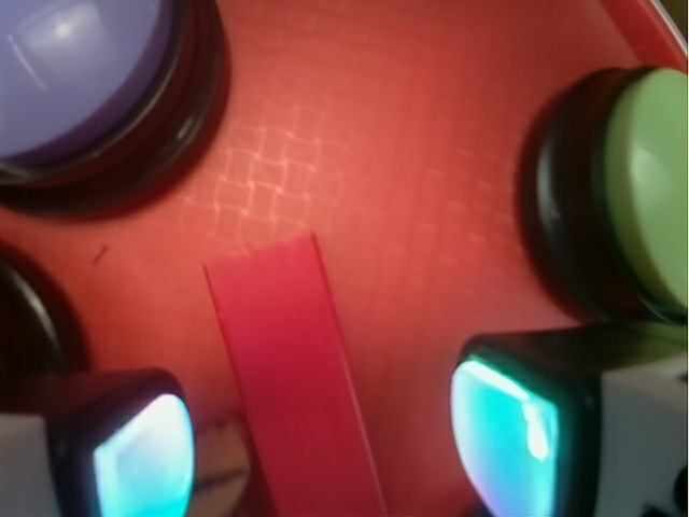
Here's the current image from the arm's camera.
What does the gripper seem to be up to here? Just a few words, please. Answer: Probably reaching for an object on the surface
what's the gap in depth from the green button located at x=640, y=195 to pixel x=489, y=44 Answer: 3.2 cm.
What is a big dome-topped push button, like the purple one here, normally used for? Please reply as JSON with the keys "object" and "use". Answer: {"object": "purple push button", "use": "being pressed to trigger or signal something"}
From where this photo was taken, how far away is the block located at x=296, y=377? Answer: 8.8 cm.
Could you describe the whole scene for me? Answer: This is a close, slightly blurry view of a red textured surface, with two gripper fingers showing glowing blue-green patches at the lower edges. A long, flat-topped red piece lies between the fingers, and round, black-based objects with purple and green tops sit near the upper corners. Part of a dark rounded object and a bit of a tan piece can also be seen on the left side.
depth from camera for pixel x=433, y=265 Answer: 10.6 cm.
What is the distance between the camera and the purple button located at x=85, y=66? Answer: 6.7 cm.
